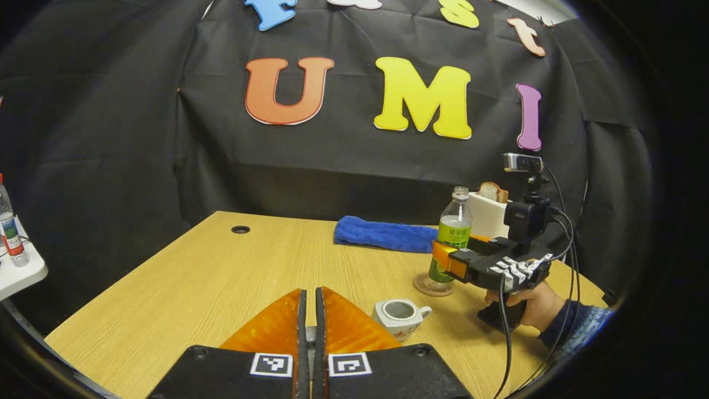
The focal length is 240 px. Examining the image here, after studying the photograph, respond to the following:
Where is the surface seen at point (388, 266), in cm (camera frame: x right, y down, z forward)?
(8.1, 17.0, 50.4)

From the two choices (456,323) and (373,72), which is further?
(373,72)

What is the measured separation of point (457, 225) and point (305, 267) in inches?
12.08

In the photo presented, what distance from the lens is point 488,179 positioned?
0.760m

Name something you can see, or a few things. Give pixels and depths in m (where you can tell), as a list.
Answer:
- tabletop (192, 286): 0.301 m
- teapot (399, 316)

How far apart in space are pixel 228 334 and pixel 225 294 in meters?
0.099

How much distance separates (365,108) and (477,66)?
20.73 inches

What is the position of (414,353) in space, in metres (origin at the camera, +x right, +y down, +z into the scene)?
(0.027, 0.066, 0.069)

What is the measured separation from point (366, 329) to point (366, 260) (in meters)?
0.436

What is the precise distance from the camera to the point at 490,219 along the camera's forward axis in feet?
1.960

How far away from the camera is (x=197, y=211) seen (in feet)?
2.399

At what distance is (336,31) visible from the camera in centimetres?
66.8

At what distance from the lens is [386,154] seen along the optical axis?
0.735 metres

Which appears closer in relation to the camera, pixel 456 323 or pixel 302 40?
pixel 456 323

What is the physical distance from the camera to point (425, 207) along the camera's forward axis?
2.555 feet

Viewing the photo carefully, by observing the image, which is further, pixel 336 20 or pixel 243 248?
pixel 336 20

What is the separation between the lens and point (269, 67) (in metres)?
0.675

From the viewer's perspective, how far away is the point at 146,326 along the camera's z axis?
0.574ft
